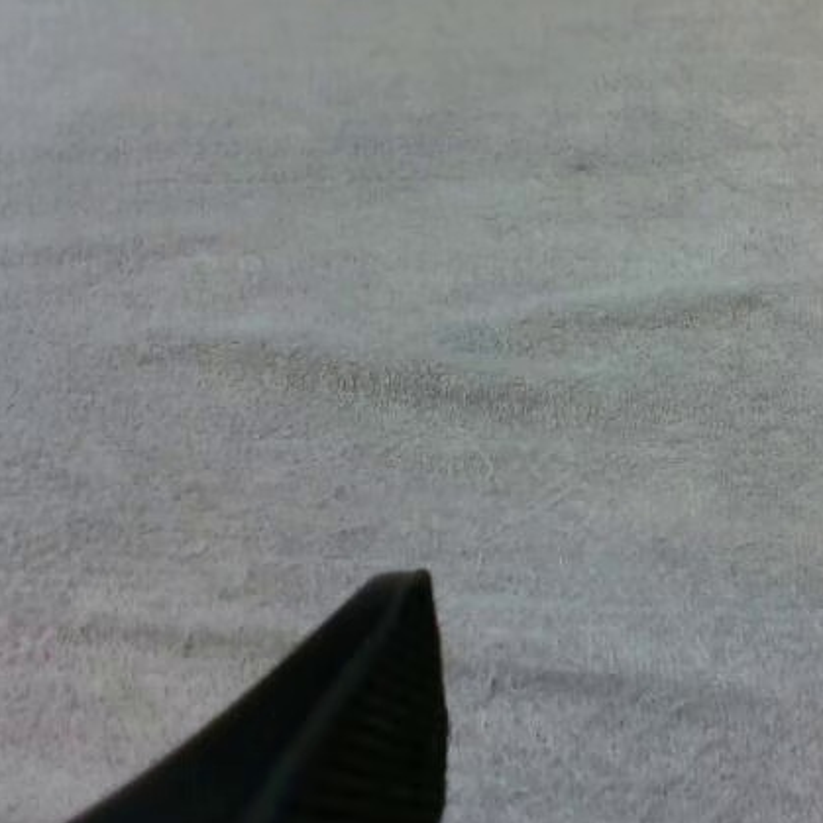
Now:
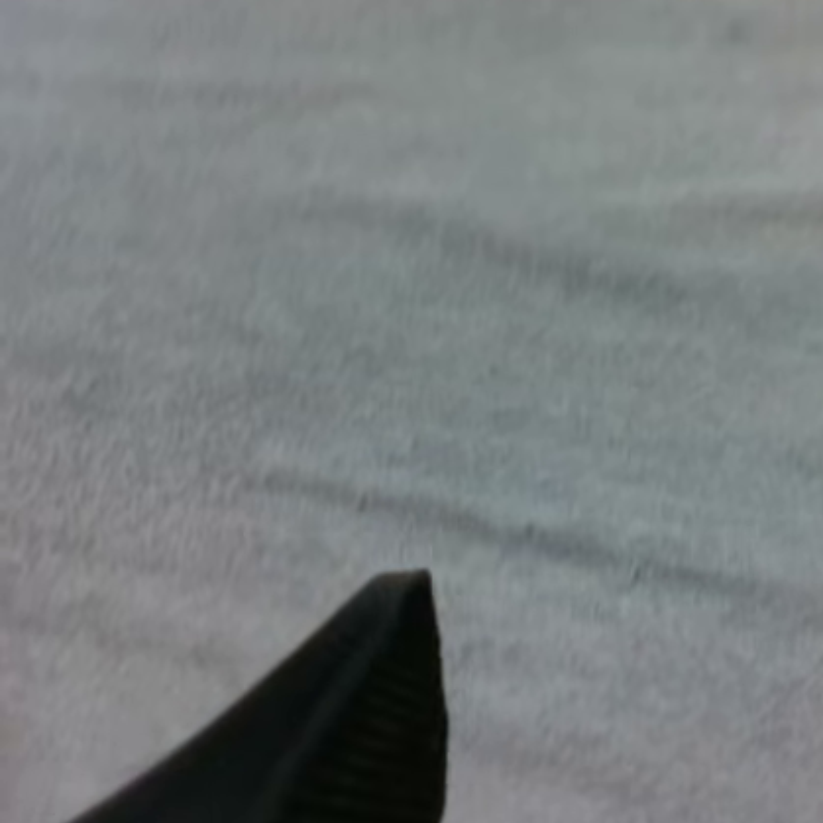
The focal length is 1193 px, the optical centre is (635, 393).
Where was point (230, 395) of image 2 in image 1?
[51, 543]
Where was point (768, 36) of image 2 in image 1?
[611, 165]
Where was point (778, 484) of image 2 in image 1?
[642, 576]
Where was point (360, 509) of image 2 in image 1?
[189, 647]
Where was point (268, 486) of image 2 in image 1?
[87, 633]
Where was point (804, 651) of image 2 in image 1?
[678, 746]
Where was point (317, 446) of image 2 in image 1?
[144, 586]
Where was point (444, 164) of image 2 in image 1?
[289, 300]
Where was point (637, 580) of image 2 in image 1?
[494, 691]
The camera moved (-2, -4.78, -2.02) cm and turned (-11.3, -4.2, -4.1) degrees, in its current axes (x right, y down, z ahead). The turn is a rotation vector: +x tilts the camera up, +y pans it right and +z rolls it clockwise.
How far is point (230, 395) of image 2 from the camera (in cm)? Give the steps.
Same point in image 1: (51, 543)
Lens distortion: small
With the camera's turn undone = (51, 543) rotated by (11.3, 4.2, 4.1) degrees = (156, 268)
Parallax in y = 268 - 395 = -127 px
Pixels from centre = 268 - 393 = -125 px
Depth = (focal length * move down - pixels from centre * move ahead) / parallax = (1193 * (-4.78) - (-125) * (-2.02)) / (-127) = (-5702.54 - 252.5) / (-127) = -5955.04 / (-127) = 46.9 cm
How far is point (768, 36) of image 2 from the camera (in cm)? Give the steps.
Same point in image 1: (611, 165)
Lens distortion: small
With the camera's turn undone = (611, 165) rotated by (11.3, 4.2, 4.1) degrees = (726, -90)
Parallax in y = -90 - 36 = -126 px
Pixels from centre = -90 - 393 = -483 px
Depth = (focal length * move down - pixels from centre * move ahead) / parallax = (1193 * (-4.78) - (-483) * (-2.02)) / (-126) = (-5702.54 - 975.66) / (-126) = -6678.2 / (-126) = 53.0 cm
